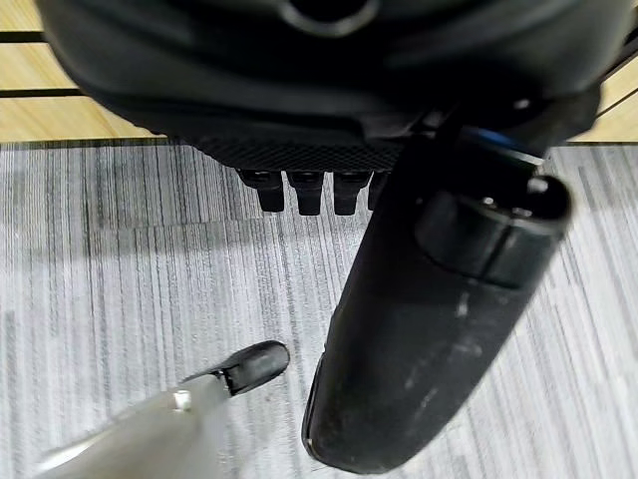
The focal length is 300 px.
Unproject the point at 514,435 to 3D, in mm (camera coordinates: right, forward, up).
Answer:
(380, 650, -387)

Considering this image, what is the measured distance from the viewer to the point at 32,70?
0.36 m

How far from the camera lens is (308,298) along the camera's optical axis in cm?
61.9

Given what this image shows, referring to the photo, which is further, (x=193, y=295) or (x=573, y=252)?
(x=573, y=252)

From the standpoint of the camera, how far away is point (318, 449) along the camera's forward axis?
82 millimetres

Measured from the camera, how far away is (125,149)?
604mm

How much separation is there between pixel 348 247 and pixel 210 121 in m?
0.60

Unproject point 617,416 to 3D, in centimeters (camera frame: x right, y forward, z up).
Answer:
(67.0, 71.9, -38.8)

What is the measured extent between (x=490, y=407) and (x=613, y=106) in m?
0.73

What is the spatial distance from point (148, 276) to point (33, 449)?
323 mm

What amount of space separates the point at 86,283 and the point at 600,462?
44.74 inches

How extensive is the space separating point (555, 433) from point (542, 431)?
35mm

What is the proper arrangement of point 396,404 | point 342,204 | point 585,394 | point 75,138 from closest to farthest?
point 396,404 < point 342,204 < point 75,138 < point 585,394

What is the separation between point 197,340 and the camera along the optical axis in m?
0.56

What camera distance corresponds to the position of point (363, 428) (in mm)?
72

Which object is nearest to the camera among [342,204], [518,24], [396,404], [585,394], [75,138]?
[518,24]

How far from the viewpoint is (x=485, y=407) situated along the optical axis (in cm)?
64.8

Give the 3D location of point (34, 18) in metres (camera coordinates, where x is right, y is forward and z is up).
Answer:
(-0.312, 0.298, 0.243)

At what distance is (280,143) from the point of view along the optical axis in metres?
0.07

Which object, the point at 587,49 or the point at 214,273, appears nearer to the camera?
the point at 587,49

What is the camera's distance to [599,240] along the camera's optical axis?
2.728 feet

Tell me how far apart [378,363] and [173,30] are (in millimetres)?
68

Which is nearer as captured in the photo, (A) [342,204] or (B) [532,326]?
(A) [342,204]
